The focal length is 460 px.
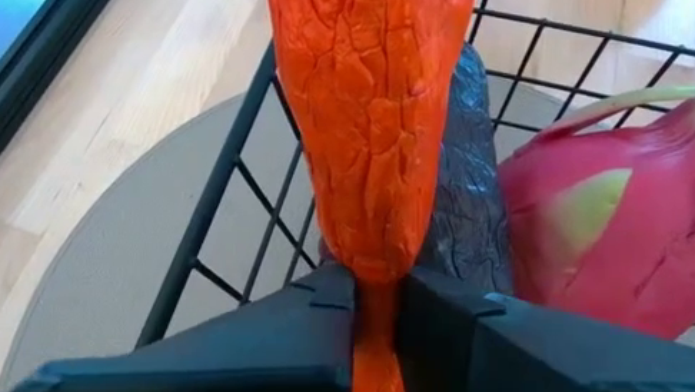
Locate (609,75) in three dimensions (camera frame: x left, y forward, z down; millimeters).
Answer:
(-165, 294, -76)

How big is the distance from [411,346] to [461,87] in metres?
0.103

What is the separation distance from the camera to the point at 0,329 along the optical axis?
21.4cm

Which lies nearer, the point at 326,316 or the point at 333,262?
the point at 326,316

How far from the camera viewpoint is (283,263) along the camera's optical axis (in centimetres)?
22.8

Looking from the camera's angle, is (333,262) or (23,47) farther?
(23,47)

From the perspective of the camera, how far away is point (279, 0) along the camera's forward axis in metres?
0.079

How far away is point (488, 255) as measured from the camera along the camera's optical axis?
0.453 ft

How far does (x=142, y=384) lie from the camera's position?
3.5 cm

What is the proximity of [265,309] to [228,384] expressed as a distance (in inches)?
1.11

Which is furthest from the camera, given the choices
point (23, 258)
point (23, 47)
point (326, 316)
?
point (23, 47)

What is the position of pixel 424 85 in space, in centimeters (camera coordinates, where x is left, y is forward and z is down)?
(-1.3, 8.0, -1.9)

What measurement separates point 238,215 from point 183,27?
0.148m

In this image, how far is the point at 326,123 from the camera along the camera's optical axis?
0.275 feet

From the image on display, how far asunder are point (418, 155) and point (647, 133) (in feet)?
0.374

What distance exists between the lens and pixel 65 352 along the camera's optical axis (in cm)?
20.6

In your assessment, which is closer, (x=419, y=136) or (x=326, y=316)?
(x=326, y=316)

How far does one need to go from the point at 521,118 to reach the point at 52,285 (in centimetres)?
26.8

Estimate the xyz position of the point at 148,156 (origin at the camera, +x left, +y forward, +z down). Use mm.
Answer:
(112, 258, -22)

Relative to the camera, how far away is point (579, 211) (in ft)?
0.473

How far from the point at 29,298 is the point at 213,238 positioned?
94 millimetres

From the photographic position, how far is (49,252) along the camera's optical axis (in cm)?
23.3

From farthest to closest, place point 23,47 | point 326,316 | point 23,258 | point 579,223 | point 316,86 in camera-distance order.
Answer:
1. point 23,47
2. point 23,258
3. point 579,223
4. point 316,86
5. point 326,316
